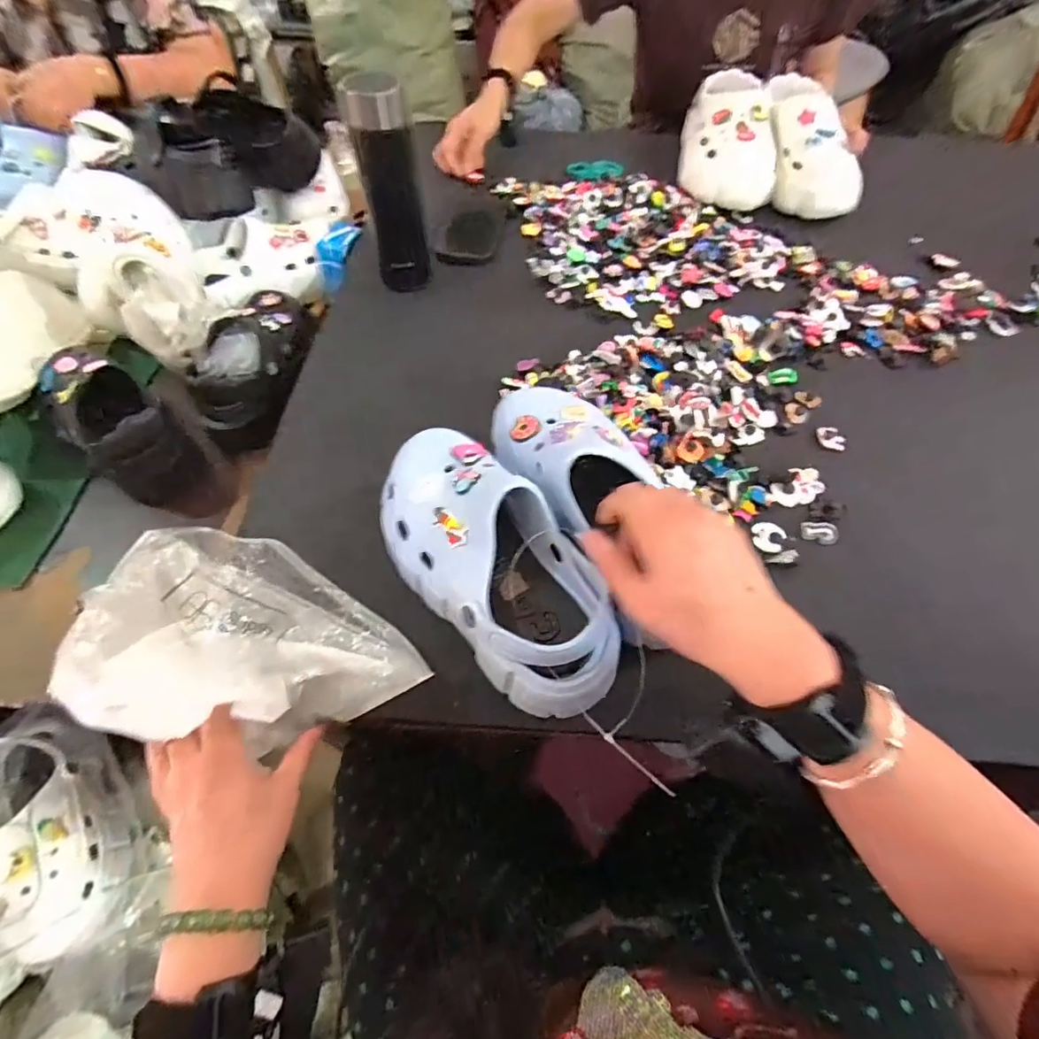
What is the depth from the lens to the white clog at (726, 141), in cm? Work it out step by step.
Edge pixels: (730, 69), (730, 211)
True size across the line of sight ≈ 21.1 cm
Apparent size = 211 - 69 = 142 px
Focal length ≈ 530 px
Depth = focal length * true size / apparent size = 530 * 21.1 / 142 = 78.8 cm
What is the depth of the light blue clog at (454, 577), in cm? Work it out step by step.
Edge pixels: (398, 451), (606, 695)
True size across the line of sight ≈ 24.1 cm
Apparent size = sqrt((606 - 398)^2 + (695 - 451)^2) = 321 px
Depth = focal length * true size / apparent size = 530 * 24.1 / 321 = 39.8 cm
